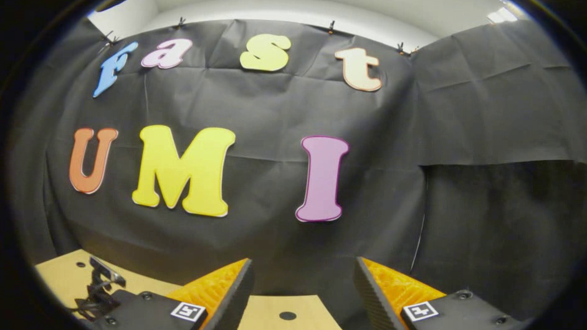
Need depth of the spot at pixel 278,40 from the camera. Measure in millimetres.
about 841 mm
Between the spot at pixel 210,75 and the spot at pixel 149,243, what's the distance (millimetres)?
about 810 mm
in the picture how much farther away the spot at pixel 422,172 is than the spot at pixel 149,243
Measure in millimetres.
about 215 mm
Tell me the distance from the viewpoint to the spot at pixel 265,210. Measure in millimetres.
about 644 mm
